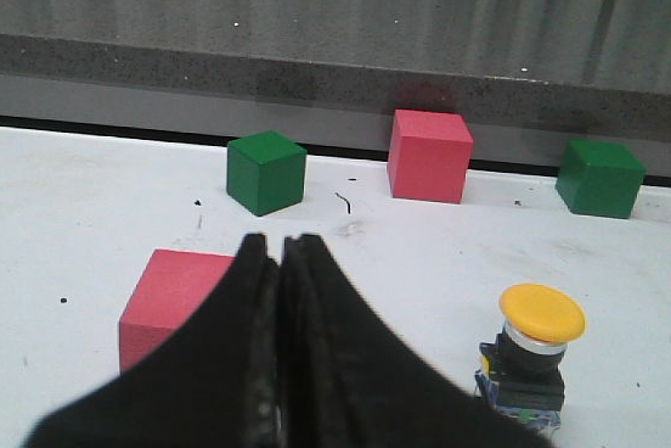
- Smaller in real life: the pink cube at pixel [429, 155] or the small yellow-capped push button?
A: the small yellow-capped push button B: the pink cube
- A
- To bring the small yellow-capped push button to the green cube at pixel [265, 162], should the robot move it toward the left or the right side of the image?
A: left B: right
- A
- Compared with 40 mm, is the green cube at pixel [265, 162] wider?
A: No B: Yes
- B
- Which way, left or right, should the green cube at pixel [265, 162] be dragged across the image to reach the pink cube at pixel [429, 155]?
A: right B: left
- A
- Which way, up or down in the image, would the pink cube at pixel [429, 155] have to slide to end up at the small yellow-capped push button?
A: down B: up
- A
- In the image, going from the small yellow-capped push button to the green cube at pixel [265, 162], is the direction up or down?
A: down B: up
- B
- to bring the pink cube at pixel [429, 155] to the small yellow-capped push button, closer to camera or farther from camera?
A: closer B: farther
- A
